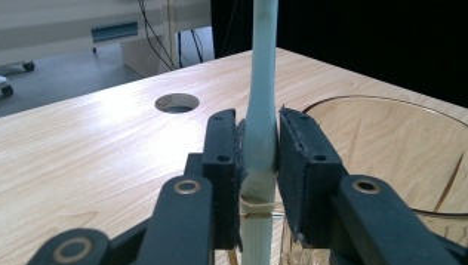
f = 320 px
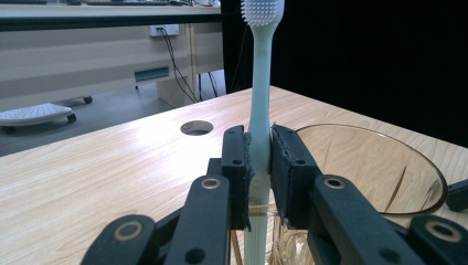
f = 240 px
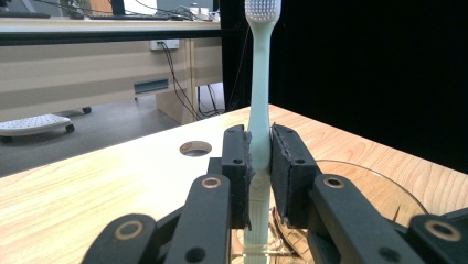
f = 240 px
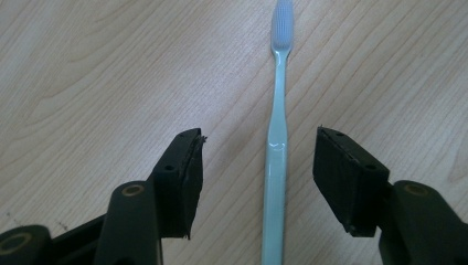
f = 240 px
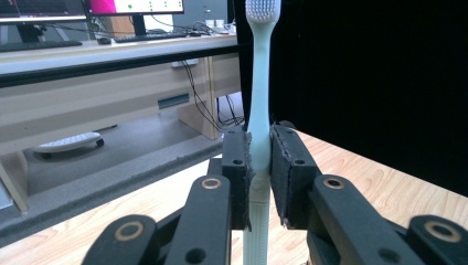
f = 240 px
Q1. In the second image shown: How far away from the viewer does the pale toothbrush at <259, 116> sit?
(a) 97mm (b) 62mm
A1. a

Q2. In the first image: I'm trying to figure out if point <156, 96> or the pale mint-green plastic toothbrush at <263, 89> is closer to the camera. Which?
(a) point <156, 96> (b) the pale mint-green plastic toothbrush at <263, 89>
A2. b

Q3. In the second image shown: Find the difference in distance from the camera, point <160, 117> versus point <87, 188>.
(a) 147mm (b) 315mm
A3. a

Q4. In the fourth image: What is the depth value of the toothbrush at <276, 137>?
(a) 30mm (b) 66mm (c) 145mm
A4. c

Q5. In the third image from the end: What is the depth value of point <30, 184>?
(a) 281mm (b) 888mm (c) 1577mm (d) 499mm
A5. a

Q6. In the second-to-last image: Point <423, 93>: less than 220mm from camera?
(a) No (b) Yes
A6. b

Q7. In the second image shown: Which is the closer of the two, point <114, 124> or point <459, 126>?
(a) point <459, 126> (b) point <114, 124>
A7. a

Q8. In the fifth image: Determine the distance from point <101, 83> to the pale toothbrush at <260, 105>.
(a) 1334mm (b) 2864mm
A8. a

